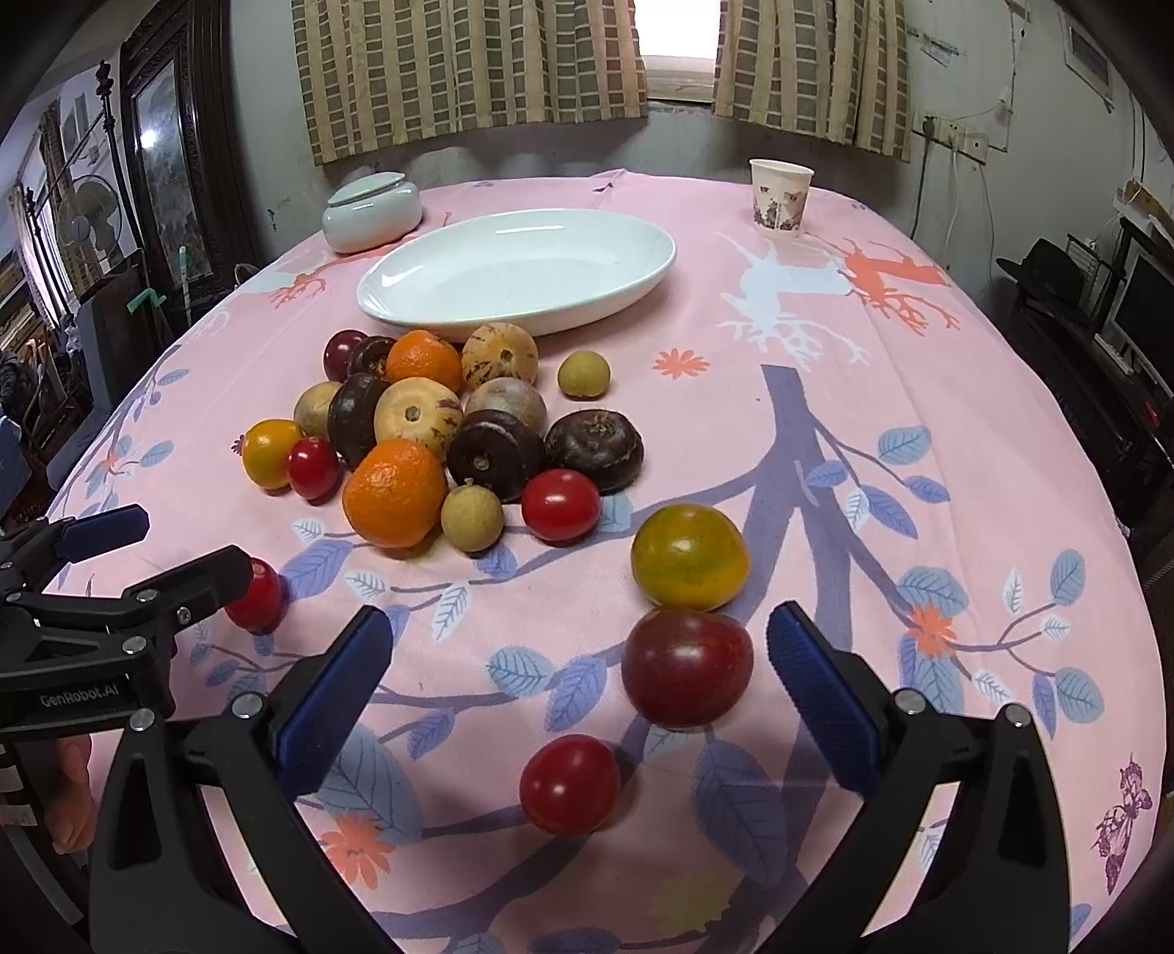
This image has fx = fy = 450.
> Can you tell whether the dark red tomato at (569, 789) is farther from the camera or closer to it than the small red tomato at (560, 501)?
Closer
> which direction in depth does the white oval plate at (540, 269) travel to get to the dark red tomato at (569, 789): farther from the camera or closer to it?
Closer
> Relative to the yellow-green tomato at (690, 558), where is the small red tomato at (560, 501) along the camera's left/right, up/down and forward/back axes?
1.7 inches left, 0.7 inches up, 1.3 inches forward
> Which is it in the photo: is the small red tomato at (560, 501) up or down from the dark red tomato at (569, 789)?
Up
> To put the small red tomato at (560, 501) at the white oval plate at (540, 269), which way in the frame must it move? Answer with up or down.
Up
